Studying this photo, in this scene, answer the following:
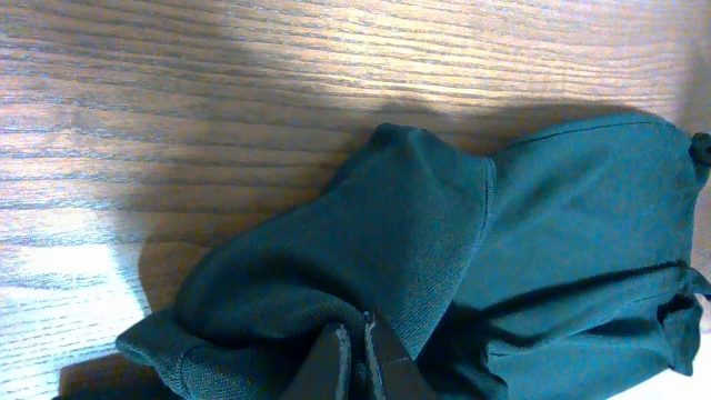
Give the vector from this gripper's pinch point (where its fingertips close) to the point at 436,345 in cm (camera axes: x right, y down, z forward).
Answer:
(5.7, 7.1, 16.6)

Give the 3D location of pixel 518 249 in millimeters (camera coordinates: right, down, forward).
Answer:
(126, 39, 285)

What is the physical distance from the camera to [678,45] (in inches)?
14.48

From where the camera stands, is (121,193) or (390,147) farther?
(390,147)

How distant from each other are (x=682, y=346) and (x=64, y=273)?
568mm

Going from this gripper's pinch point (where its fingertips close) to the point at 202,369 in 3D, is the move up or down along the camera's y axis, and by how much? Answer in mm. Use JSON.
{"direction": "down", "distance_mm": 29}

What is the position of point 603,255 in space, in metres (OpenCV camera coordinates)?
(0.233, 0.051, 0.340)

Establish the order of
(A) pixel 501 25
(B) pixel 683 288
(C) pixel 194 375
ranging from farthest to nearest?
(B) pixel 683 288 > (A) pixel 501 25 > (C) pixel 194 375

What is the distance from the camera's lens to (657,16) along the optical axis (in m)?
0.34

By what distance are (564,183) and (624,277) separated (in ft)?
0.48

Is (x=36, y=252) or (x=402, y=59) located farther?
(x=402, y=59)

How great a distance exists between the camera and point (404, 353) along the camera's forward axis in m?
0.07

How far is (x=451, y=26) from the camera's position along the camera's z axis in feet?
0.78

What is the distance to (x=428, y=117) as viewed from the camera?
0.781 feet

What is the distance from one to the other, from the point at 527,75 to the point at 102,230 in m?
0.29

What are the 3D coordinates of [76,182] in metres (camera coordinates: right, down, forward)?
(-0.125, -0.008, 0.158)

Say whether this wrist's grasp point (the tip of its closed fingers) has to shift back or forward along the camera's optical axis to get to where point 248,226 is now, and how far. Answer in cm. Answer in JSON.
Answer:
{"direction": "forward", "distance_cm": 9.8}

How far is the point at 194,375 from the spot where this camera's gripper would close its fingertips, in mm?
77

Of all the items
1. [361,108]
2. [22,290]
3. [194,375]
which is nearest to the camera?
[194,375]

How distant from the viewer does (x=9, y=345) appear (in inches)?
6.04

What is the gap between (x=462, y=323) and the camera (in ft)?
0.88

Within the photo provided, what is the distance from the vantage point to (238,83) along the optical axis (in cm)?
18.4

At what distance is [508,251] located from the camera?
28.0 centimetres

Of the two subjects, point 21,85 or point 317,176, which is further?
point 317,176

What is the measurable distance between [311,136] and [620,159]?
29.5 cm

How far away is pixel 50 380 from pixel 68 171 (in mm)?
95

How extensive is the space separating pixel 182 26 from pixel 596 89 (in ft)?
1.07
